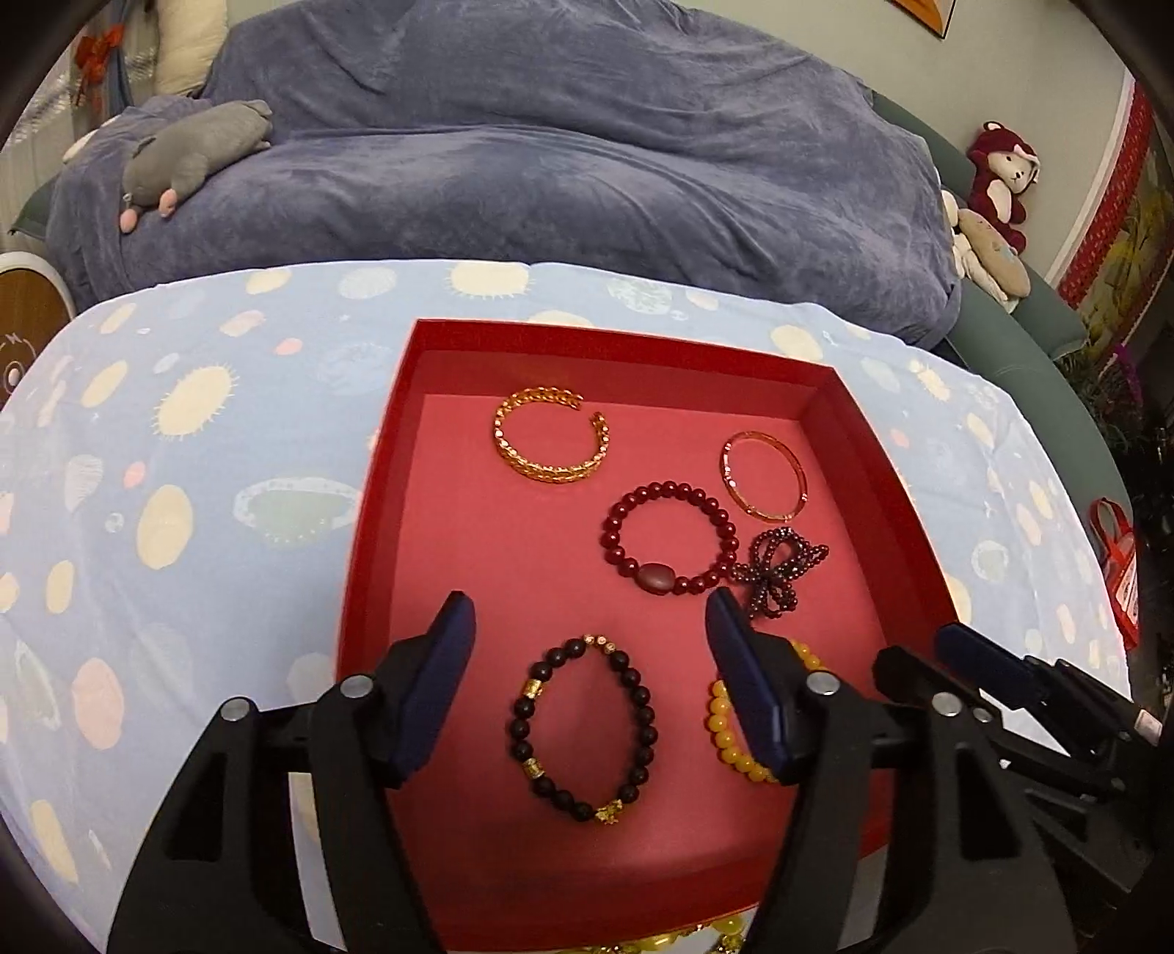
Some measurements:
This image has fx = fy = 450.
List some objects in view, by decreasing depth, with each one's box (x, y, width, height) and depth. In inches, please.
- thin gold bangle: [492, 387, 118, 97]; 8.2 in
- dark beaded bow: [730, 526, 99, 93]; 7.5 in
- dark red bead bracelet: [600, 481, 139, 114]; 7.3 in
- red box: [338, 319, 617, 632]; 6.0 in
- thin gold bangle: [707, 640, 116, 143]; 6.0 in

